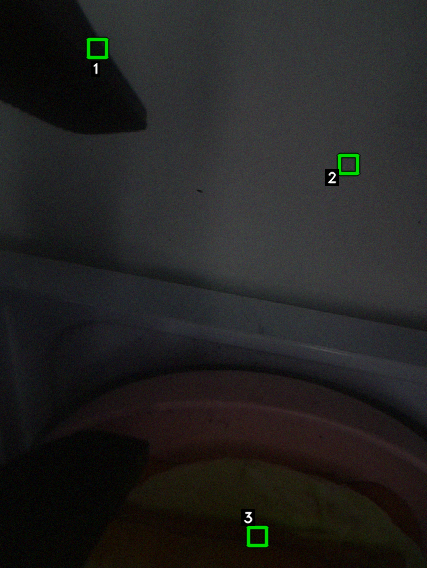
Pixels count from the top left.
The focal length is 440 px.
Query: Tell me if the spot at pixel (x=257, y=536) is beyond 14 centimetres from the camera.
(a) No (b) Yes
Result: b
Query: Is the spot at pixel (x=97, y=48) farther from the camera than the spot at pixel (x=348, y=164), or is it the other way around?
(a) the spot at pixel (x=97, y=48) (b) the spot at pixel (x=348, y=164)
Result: b
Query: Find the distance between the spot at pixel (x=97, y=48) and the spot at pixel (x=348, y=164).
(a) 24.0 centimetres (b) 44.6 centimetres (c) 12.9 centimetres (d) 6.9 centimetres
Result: c
